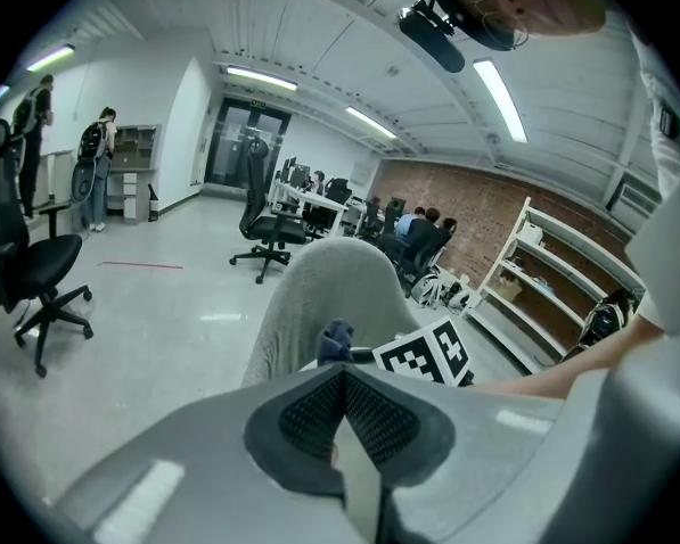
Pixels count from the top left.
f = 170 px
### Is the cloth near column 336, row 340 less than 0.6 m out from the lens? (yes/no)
yes

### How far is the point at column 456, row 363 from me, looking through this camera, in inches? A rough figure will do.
5 in

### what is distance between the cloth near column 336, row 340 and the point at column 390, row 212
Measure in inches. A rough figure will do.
113 in

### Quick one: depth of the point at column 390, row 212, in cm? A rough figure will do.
276 cm

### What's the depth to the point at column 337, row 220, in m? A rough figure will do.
2.10 m

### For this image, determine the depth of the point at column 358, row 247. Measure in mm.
333 mm

